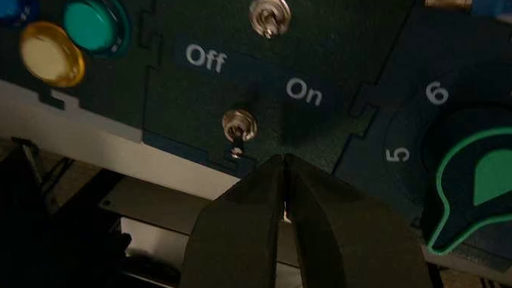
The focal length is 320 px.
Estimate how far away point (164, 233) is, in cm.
42.4
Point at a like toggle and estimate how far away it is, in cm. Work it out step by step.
Position in the image: (269, 13)
Edge pixels: (251, 24), (287, 5)
Apparent span = √((287 − 251)² + (24 − 5)²) = 41 px
Real span ≈ 1.6 cm
Distance = focal length × real span ÷ apparent span = 320 × 1.6 ÷ 41 = 12.5 cm
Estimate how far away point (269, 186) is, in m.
0.102
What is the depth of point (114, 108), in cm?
16.4
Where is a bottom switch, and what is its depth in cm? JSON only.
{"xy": [239, 126], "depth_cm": 14.7}
